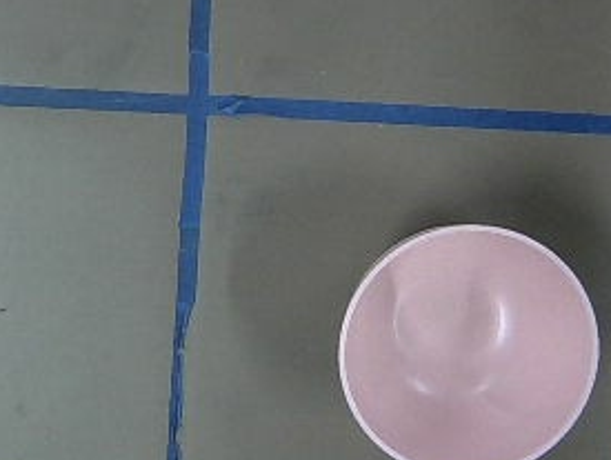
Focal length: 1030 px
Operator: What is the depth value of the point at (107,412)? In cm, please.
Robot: roughly 53.6 cm
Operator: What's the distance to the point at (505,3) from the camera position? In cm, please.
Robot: roughly 50.9 cm
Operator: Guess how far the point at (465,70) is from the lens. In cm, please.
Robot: roughly 51.4 cm
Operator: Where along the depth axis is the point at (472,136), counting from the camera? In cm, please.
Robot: roughly 52.2 cm
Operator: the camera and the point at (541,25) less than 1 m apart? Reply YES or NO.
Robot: YES
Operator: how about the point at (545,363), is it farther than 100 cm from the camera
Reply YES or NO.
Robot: NO
